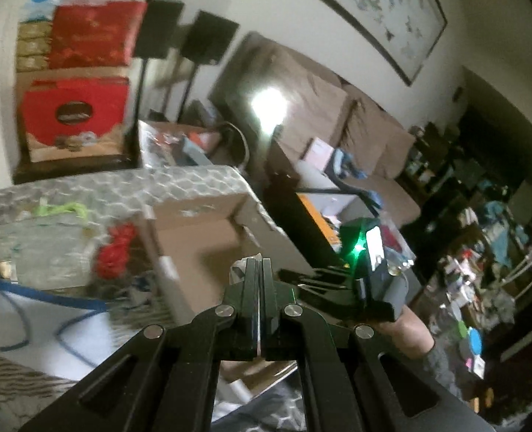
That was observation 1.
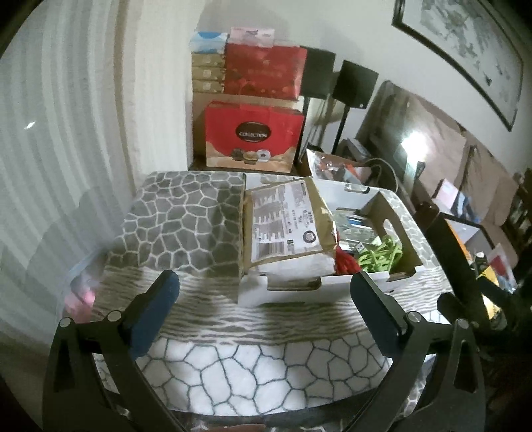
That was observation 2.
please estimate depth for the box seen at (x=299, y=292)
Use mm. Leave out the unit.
197

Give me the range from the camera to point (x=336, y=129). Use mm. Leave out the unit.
1086

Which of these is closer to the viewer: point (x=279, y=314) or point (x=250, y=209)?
point (x=279, y=314)

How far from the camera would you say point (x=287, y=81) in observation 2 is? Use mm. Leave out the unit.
607

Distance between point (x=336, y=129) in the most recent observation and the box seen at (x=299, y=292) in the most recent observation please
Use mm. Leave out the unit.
1131

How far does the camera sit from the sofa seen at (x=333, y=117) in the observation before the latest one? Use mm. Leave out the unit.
1143

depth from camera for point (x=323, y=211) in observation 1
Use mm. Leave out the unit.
609

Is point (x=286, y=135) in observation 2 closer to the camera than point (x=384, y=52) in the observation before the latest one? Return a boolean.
true

